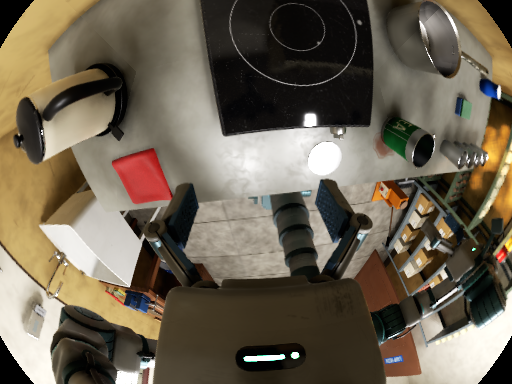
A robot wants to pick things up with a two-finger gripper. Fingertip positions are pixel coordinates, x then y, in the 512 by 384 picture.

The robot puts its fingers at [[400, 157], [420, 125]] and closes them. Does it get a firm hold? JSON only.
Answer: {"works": true}

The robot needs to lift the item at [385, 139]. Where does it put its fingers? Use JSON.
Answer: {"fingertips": [[401, 159], [417, 123]]}

